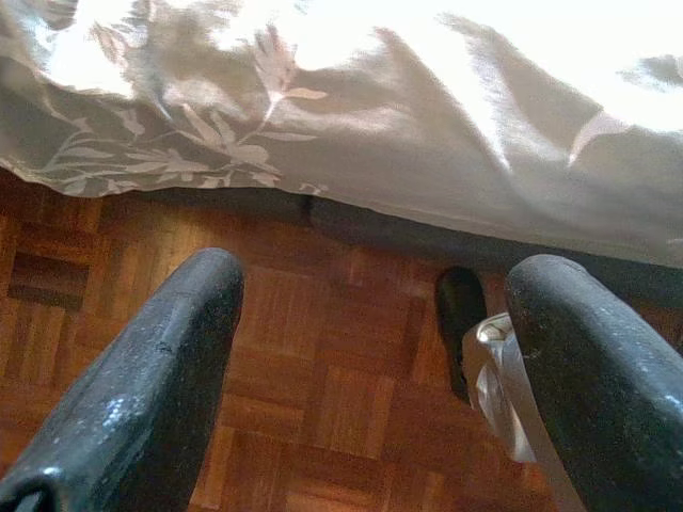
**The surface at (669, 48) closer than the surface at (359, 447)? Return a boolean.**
True

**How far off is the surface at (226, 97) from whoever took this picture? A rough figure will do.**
Approximately 25 cm

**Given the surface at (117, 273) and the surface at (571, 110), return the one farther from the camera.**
The surface at (117, 273)

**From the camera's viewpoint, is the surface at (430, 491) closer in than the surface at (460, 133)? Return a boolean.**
False

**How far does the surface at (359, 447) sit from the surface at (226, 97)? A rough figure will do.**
Approximately 61 cm

